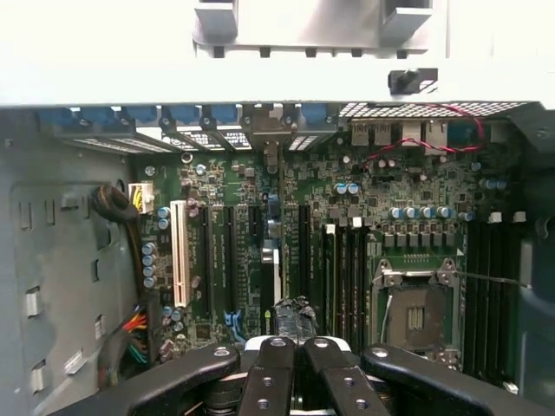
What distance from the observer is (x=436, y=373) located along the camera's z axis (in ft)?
0.294

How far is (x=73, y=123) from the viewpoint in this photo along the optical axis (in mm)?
168

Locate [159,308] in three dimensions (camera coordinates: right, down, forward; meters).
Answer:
(-0.097, 0.080, 0.281)

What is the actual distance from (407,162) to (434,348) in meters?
0.163

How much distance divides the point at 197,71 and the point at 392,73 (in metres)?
0.074

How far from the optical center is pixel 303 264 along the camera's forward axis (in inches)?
11.25

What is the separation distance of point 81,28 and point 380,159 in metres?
0.272

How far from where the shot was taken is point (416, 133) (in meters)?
0.253

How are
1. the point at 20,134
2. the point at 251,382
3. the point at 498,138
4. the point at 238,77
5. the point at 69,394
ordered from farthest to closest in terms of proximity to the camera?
the point at 498,138 → the point at 69,394 → the point at 20,134 → the point at 238,77 → the point at 251,382

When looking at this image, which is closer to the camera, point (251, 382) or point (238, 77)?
point (251, 382)

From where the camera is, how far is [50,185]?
0.181 m

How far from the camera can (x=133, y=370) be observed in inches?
9.92

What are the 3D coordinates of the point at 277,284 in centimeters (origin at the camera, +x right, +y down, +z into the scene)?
(0.0, 4.6, 21.6)

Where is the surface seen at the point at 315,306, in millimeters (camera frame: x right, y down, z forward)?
(33, 80, 289)

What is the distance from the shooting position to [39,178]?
0.565 ft

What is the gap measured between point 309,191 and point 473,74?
165mm

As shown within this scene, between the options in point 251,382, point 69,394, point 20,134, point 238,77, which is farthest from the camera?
point 69,394

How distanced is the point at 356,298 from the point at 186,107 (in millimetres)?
210

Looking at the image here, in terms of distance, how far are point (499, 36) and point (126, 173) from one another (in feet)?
1.114

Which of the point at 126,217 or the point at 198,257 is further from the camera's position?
the point at 198,257

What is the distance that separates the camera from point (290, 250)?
286 mm

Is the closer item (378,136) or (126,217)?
(126,217)

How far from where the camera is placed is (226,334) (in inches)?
11.47
